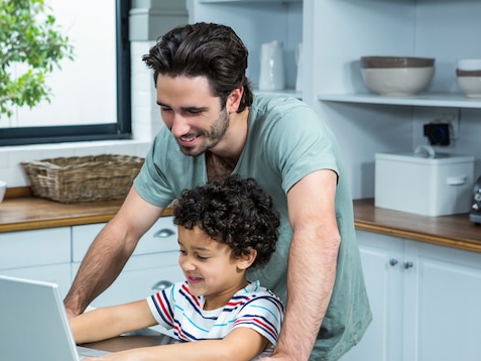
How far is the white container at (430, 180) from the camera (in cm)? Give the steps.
Endpoints: (374, 180), (474, 181)
Physical span: about 39.0 cm
Apparent span = sqrt((474 - 374)^2 + (181 - 180)^2) = 100 px
Focal length: about 950 px
Depth = focal length * physical span / apparent span = 950 * 39.0 / 100 = 370.5 cm
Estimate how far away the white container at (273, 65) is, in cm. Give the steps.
Endpoints: (272, 40), (272, 91)
Physical span: about 23.3 cm
Apparent span = 91 - 40 = 51 px
Depth = focal length * physical span / apparent span = 950 * 23.3 / 51 = 434.0 cm
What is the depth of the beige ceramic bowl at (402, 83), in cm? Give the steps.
Endpoints: (362, 77), (433, 75)
Physical span: about 28.2 cm
Apparent span = sqrt((433 - 362)^2 + (77 - 75)^2) = 71 px
Depth = focal length * physical span / apparent span = 950 * 28.2 / 71 = 377.3 cm
